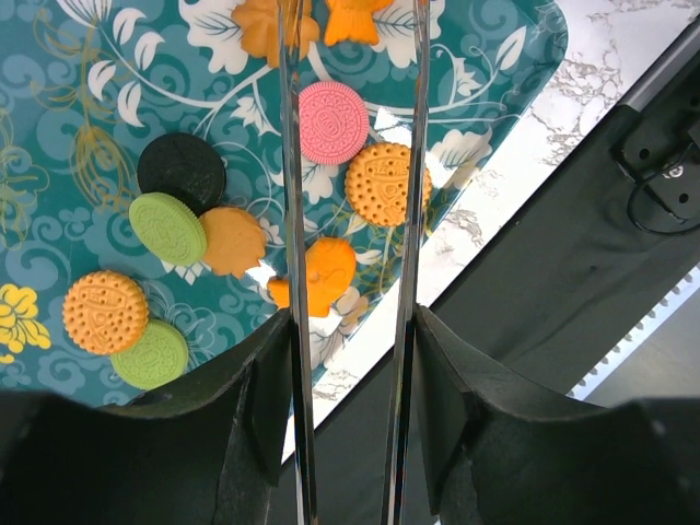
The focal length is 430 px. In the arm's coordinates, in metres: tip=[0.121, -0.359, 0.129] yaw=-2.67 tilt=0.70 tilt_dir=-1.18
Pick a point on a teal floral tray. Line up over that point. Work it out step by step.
Teal floral tray: at (103, 76)
Spot straight below the gripper: (341, 266)
Offset right in the image ≈ -0.126 m
Offset up in the image ≈ 0.103 m
Image right, in the arm's axes = (cos(yaw), sin(yaw)) = (cos(-2.67), sin(-2.67)) = (-0.891, -0.454)
Image up, in the arm's axes = (-sin(yaw), cos(yaw)) = (0.454, -0.891)
Move = offset right * image right + offset up * image up = -0.126 * (-0.891, -0.454) + 0.103 * (0.454, -0.891) = (0.159, -0.035) m
New position = tip + move = (0.121, -0.359) + (0.159, -0.035) = (0.280, -0.394) m
Length of the move = sqrt(0.159^2 + (-0.035)^2) = 0.163 m
Already lined up (within 0.02 m)? 0.163 >= 0.02, so no
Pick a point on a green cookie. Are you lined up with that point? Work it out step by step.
Green cookie: at (164, 223)
Spot straight below the gripper: (341, 266)
Offset right in the image ≈ -0.092 m
Offset up in the image ≈ 0.026 m
Image right, in the arm's axes = (cos(yaw), sin(yaw)) = (cos(-2.67), sin(-2.67)) = (-0.891, -0.454)
Image up, in the arm's axes = (-sin(yaw), cos(yaw)) = (0.454, -0.891)
Move = offset right * image right + offset up * image up = -0.092 * (-0.891, -0.454) + 0.026 * (0.454, -0.891) = (0.094, 0.019) m
New position = tip + move = (0.121, -0.359) + (0.094, 0.019) = (0.215, -0.340) m
Length of the move = sqrt(0.094^2 + 0.019^2) = 0.096 m
Lined up (within 0.02 m)? 0.096 >= 0.02, so no
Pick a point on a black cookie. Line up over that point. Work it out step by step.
Black cookie: at (181, 166)
Spot straight below the gripper: (341, 266)
Offset right in the image ≈ -0.084 m
Offset up in the image ≈ 0.055 m
Image right, in the arm's axes = (cos(yaw), sin(yaw)) = (cos(-2.67), sin(-2.67)) = (-0.891, -0.454)
Image up, in the arm's axes = (-sin(yaw), cos(yaw)) = (0.454, -0.891)
Move = offset right * image right + offset up * image up = -0.084 * (-0.891, -0.454) + 0.055 * (0.454, -0.891) = (0.100, -0.011) m
New position = tip + move = (0.121, -0.359) + (0.100, -0.011) = (0.221, -0.370) m
Length of the move = sqrt(0.100^2 + (-0.011)^2) = 0.101 m
Already lined up (within 0.02 m)? 0.101 >= 0.02, so no
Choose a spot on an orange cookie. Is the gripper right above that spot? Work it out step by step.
Orange cookie: at (105, 306)
Spot straight below the gripper: (341, 266)
Offset right in the image ≈ -0.133 m
Offset up in the image ≈ -0.022 m
Image right, in the arm's axes = (cos(yaw), sin(yaw)) = (cos(-2.67), sin(-2.67)) = (-0.891, -0.454)
Image up, in the arm's axes = (-sin(yaw), cos(yaw)) = (0.454, -0.891)
Move = offset right * image right + offset up * image up = -0.133 * (-0.891, -0.454) + (-0.022) * (0.454, -0.891) = (0.109, 0.080) m
New position = tip + move = (0.121, -0.359) + (0.109, 0.080) = (0.230, -0.279) m
Length of the move = sqrt(0.109^2 + 0.080^2) = 0.135 m
Lined up (within 0.02 m)? 0.135 >= 0.02, so no
